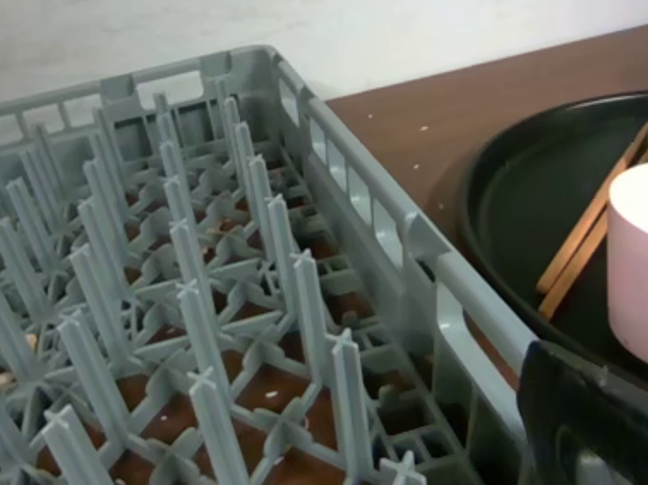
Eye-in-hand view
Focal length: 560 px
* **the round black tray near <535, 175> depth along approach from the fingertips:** 13 in.
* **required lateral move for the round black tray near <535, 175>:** Right.
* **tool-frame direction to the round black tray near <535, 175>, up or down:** Down.
